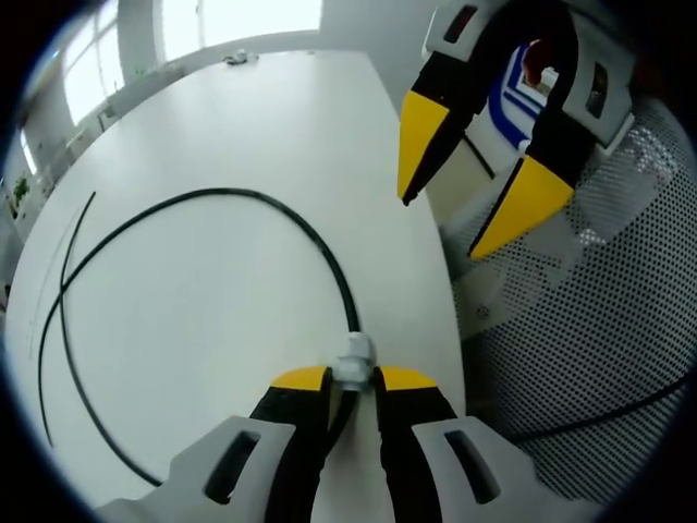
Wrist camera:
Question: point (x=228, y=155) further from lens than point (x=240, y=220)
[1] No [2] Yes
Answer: 2

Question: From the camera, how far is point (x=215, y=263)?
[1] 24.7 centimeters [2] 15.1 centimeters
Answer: 2

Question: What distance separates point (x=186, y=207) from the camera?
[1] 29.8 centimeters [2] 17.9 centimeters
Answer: 2

